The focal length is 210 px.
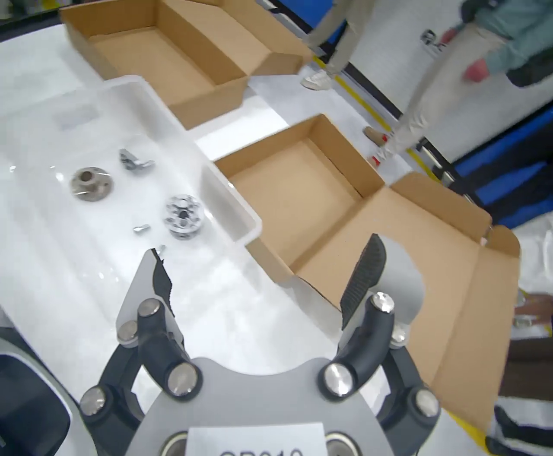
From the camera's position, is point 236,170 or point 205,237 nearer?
point 205,237

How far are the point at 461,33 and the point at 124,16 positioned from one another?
4.762 feet

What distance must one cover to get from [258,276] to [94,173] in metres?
0.290

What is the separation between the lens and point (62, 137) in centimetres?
27.7

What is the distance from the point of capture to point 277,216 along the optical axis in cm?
40.3

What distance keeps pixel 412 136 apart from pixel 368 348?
160.6cm

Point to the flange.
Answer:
(90, 184)

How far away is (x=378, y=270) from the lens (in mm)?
85

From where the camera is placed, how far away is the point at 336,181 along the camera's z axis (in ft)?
1.590

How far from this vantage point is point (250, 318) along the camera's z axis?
12.50 inches

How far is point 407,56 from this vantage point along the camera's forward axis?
4.641 feet

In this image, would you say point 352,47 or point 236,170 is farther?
point 352,47

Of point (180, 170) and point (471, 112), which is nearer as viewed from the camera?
point (180, 170)

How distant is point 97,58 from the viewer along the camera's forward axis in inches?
13.19

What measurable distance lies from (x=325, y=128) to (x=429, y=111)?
1.120m

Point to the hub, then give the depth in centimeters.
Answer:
[184, 213], 31.8 centimeters

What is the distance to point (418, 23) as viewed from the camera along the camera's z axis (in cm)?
126.8

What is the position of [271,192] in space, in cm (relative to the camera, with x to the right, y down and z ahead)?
(-0.3, -6.2, 41.9)

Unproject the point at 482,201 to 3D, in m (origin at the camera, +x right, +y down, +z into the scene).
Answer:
(1.587, -0.177, 1.483)
